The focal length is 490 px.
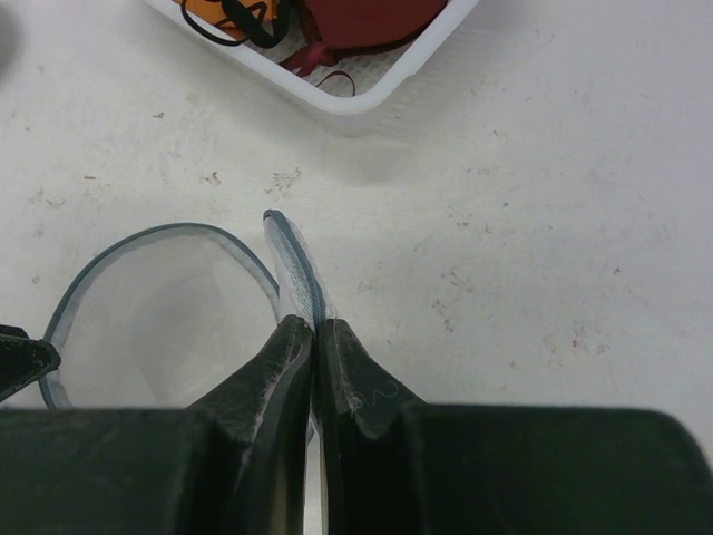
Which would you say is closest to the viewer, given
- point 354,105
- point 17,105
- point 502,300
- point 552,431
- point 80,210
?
point 552,431

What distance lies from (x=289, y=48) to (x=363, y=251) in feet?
0.687

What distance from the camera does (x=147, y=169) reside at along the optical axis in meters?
0.457

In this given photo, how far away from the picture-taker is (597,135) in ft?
1.511

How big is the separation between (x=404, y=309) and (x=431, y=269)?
0.140 ft

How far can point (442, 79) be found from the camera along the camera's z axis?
0.482 metres

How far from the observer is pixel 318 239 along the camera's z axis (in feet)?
1.423

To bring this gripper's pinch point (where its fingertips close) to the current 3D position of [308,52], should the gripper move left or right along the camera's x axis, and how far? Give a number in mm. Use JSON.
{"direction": "left", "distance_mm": 29}

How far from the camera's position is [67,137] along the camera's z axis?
470mm

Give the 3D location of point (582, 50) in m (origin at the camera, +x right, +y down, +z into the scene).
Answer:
(0.222, -0.214, 0.489)

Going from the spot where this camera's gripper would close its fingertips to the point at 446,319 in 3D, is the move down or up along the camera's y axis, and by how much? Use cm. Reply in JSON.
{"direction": "down", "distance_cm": 2.5}

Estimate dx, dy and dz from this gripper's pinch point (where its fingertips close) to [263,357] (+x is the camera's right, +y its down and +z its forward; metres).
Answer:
(-0.007, 0.001, -0.045)

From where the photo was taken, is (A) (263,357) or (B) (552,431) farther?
(A) (263,357)

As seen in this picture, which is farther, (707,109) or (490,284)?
(707,109)

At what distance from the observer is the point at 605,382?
393 mm

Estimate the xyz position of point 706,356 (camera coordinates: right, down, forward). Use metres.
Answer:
(0.277, 0.070, 0.399)

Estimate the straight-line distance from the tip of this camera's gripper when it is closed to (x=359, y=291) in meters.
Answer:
0.270

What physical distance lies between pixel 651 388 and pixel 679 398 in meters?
0.021

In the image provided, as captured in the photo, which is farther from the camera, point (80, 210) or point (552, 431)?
point (80, 210)

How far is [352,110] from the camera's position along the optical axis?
0.352 meters

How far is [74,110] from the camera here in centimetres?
47.9

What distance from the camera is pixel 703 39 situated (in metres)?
0.490

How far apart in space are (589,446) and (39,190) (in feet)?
1.770

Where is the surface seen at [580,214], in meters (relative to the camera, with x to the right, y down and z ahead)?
(0.196, -0.046, 0.437)

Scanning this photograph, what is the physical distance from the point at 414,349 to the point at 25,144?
43.7cm

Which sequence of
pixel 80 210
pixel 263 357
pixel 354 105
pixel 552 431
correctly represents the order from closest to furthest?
pixel 552 431 → pixel 263 357 → pixel 354 105 → pixel 80 210

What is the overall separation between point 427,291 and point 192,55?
1.139ft
